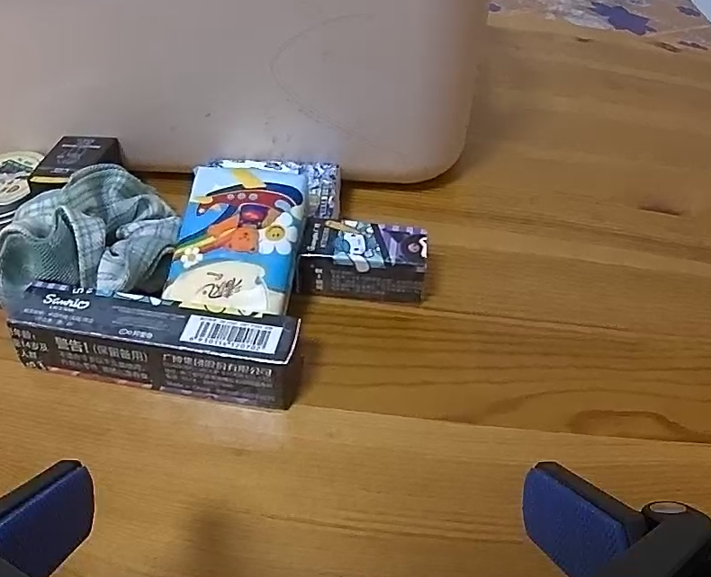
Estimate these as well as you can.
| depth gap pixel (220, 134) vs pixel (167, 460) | 9.0 centimetres. |
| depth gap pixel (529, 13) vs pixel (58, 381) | 30.5 centimetres. |
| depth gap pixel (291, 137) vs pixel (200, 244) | 5.2 centimetres. |
